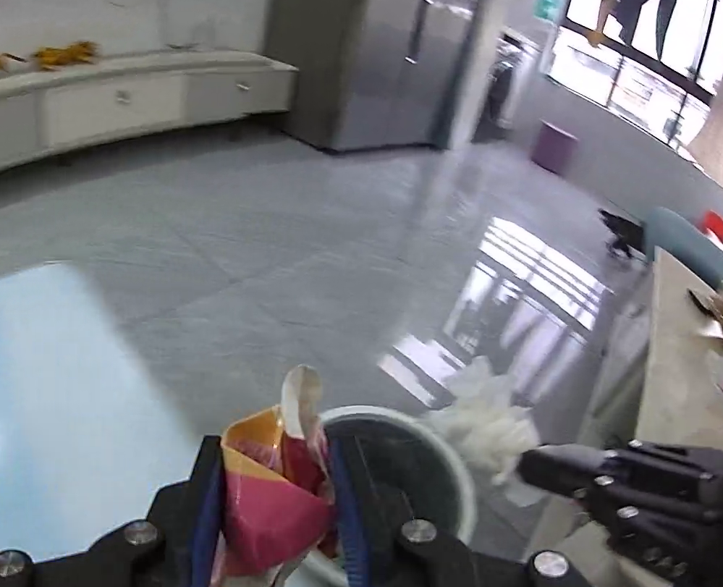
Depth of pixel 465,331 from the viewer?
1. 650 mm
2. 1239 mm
2.
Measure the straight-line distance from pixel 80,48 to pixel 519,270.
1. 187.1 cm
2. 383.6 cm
1.
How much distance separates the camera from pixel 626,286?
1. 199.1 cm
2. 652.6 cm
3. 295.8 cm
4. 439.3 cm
1.
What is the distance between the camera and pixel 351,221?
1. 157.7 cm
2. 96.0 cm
1.
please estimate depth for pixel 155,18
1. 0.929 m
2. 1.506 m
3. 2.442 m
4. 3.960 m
2.
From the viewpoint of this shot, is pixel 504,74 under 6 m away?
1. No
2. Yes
2.
